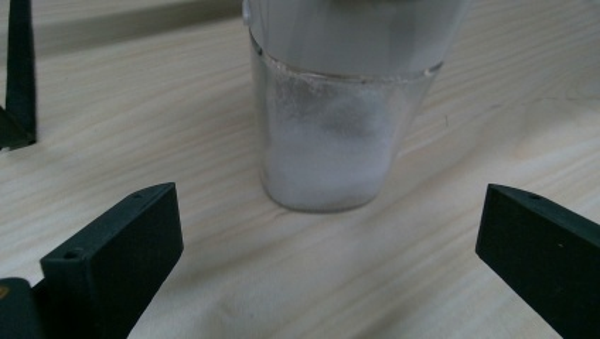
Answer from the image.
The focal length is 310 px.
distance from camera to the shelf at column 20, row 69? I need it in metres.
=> 0.228 meters
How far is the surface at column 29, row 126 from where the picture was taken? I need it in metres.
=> 0.195 meters
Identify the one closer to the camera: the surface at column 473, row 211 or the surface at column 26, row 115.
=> the surface at column 473, row 211
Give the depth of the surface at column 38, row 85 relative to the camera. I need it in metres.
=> 0.221 meters
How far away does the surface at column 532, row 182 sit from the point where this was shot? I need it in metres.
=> 0.188 meters
